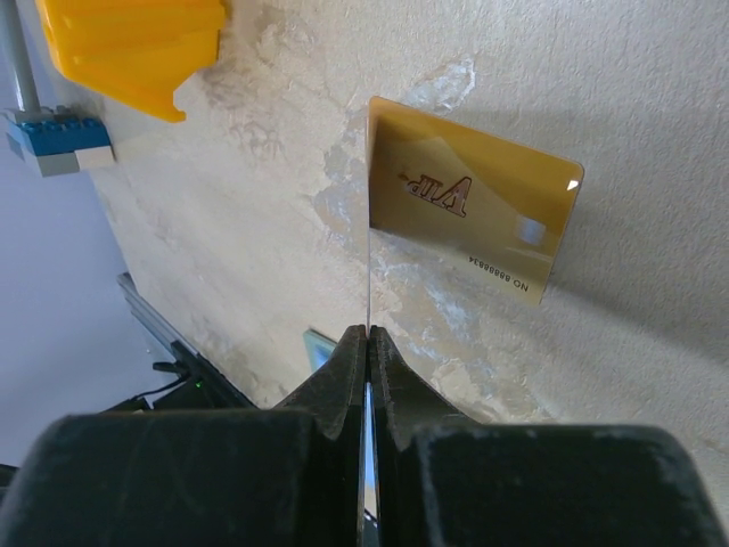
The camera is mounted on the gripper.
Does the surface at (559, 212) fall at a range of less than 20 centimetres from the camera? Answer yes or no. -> yes
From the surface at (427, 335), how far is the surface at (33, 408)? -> 73.1 centimetres
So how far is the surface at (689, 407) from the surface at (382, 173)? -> 13.2 centimetres
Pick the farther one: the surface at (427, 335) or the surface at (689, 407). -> the surface at (427, 335)
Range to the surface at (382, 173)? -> 18.3 centimetres
